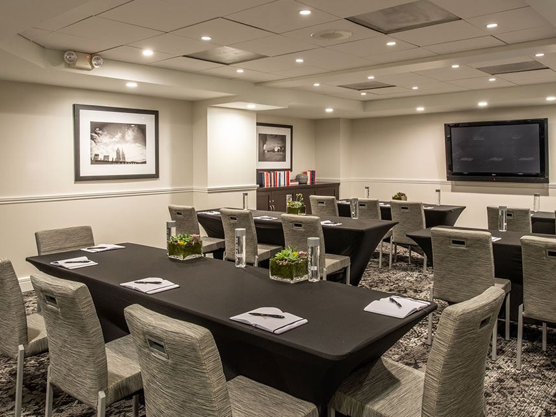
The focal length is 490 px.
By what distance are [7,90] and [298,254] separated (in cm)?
432

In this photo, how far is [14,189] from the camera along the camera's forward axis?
5.43 m

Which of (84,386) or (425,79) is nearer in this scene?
(84,386)

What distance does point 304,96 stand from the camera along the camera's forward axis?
25.7ft

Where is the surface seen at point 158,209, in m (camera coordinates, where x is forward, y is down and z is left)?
(7.05, 0.01, 1.73)

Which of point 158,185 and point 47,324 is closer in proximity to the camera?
point 47,324

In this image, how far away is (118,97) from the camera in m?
6.42

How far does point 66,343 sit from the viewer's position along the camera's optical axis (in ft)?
6.98

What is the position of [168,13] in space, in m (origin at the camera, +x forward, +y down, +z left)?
(3.73, -1.50, 0.84)

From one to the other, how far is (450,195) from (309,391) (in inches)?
308

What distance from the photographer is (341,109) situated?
865 cm

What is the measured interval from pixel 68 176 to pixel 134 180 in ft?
3.23

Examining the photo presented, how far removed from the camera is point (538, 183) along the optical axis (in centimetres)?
807

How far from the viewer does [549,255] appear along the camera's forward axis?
3218 mm

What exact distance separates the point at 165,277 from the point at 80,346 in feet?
2.55

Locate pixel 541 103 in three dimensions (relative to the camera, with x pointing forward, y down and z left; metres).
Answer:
(7.81, -1.67, -4.18)

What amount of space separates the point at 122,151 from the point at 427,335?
4525 mm

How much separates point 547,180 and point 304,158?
4.46m

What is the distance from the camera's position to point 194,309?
2.20m

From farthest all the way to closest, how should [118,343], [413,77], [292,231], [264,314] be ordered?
[413,77] > [292,231] > [118,343] > [264,314]

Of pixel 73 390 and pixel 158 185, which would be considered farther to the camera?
pixel 158 185

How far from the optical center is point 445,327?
173 cm

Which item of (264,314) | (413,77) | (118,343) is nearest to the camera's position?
(264,314)
